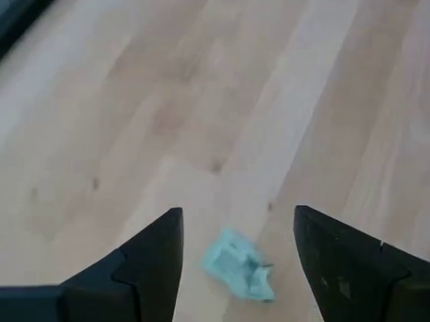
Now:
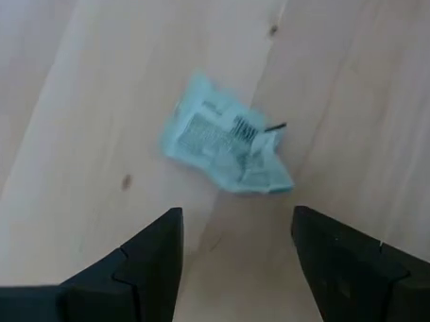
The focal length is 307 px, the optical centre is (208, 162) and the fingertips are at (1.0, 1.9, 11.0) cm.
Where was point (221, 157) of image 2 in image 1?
[237, 277]
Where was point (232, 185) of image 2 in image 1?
[241, 293]
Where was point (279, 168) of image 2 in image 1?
[268, 288]
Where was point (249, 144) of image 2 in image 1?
[252, 271]
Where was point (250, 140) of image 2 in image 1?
[254, 269]
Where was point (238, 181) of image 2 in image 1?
[245, 292]
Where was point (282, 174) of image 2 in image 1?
[269, 292]
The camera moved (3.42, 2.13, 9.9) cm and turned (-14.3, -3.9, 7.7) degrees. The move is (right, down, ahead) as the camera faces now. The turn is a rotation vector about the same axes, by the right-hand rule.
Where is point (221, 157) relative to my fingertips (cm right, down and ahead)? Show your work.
In image 1: (237, 277)
Lens distortion: small
With the camera's turn undone = (237, 277) rotated by (14.3, 3.9, -7.7) degrees = (266, 190)
Shift in x = 266 - 221 = 45 px
Pixels from centre = 266 - 208 = 58 px
Depth = (focal length * move right - pixels from centre * move ahead) / shift = (307 * 3.42 - 58 * 9.9) / 45 = (1049.94 - 574.2) / 45 = 475.74 / 45 = 10.6 cm
Right of the camera = (x - centre x) * depth / focal length = (221 - 208) * 10.6 / 307 = 0.4 cm
Down from the camera = (y - centre y) * depth / focal length = (157 - 162) * 10.6 / 307 = -0.2 cm
From the fingertips = (right, down, depth) - fingertips = (0.4, -0.2, 10.6) - (1.0, 1.9, 11.0) = (-0.6, -2.1, -0.4) cm
Between the fingers? no
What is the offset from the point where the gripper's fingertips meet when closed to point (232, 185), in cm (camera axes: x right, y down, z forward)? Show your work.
In image 1: (241, 293)
Lens distortion: small
With the camera's turn undone = (241, 293) rotated by (14.3, 3.9, -7.7) degrees = (271, 204)
Shift in x = 271 - 232 = 39 px
Pixels from centre = 271 - 208 = 63 px
Depth = (focal length * move right - pixels from centre * move ahead) / shift = (307 * 3.42 - 63 * 9.9) / 39 = (1049.94 - 623.7) / 39 = 426.24 / 39 = 10.9 cm
Right of the camera = (x - centre x) * depth / focal length = (232 - 208) * 10.9 / 307 = 0.9 cm
Down from the camera = (y - centre y) * depth / focal length = (185 - 162) * 10.9 / 307 = 0.8 cm
From the fingertips = (right, down, depth) - fingertips = (0.9, 0.8, 10.9) - (1.0, 1.9, 11.0) = (-0.1, -1.1, -0.1) cm
Between the fingers? maybe
